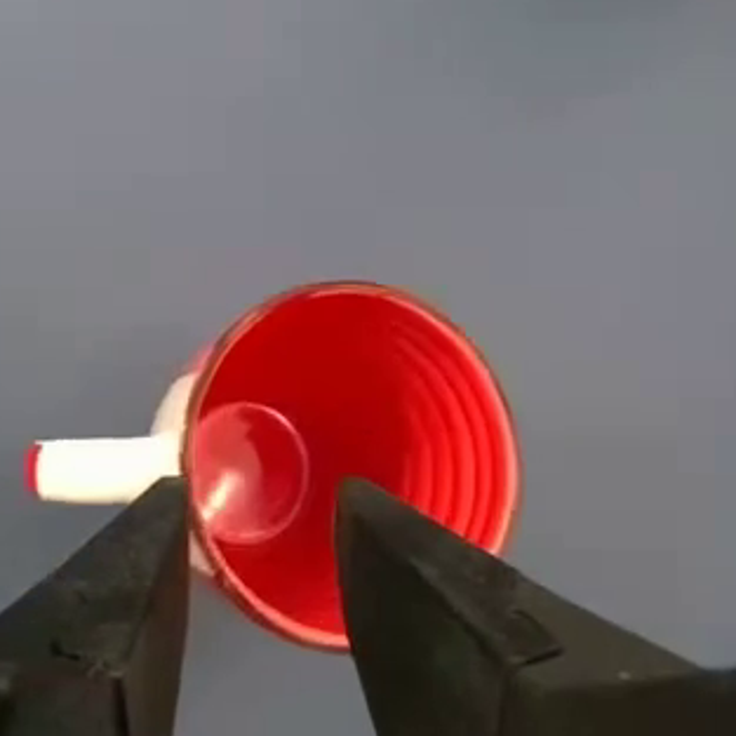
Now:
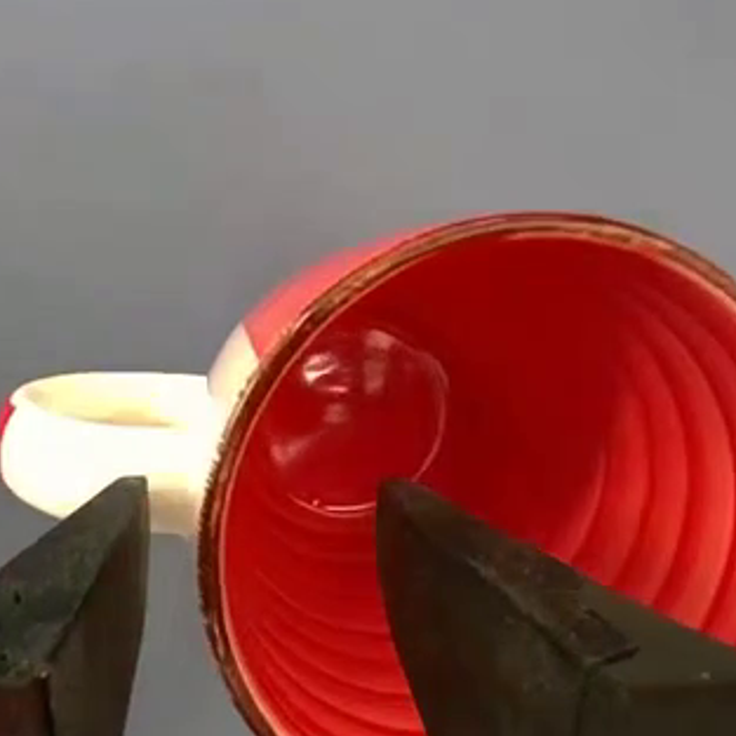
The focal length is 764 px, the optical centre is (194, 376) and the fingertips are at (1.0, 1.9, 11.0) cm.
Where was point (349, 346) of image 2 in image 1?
[226, 411]
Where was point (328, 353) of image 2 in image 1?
[220, 421]
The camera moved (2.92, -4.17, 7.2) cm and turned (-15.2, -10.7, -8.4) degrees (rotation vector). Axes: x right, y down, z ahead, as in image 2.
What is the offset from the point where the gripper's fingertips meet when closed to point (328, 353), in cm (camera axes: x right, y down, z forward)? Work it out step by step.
Match in image 1: (220, 421)
Lens distortion: small
With the camera's turn undone = (220, 421) rotated by (15.2, 10.7, 8.4) degrees = (376, 229)
Parallax in y = 229 - 353 = -124 px
Pixels from centre = 229 - 376 = -147 px
Depth = (focal length * move down - pixels from centre * move ahead) / parallax = (764 * (-4.17) - (-147) * 7.2) / (-124) = (-3185.88 - (-1058.4)) / (-124) = -2127.48 / (-124) = 17.2 cm
Right of the camera = (x - centre x) * depth / focal length = (328 - 194) * 17.2 / 764 = 3.0 cm
Down from the camera = (y - centre y) * depth / focal length = (353 - 376) * 17.2 / 764 = -0.5 cm
From the fingertips = (right, down, depth) - fingertips = (3.0, -0.5, 17.2) - (1.0, 1.9, 11.0) = (2.0, -2.4, 6.2) cm
Between the fingers? no
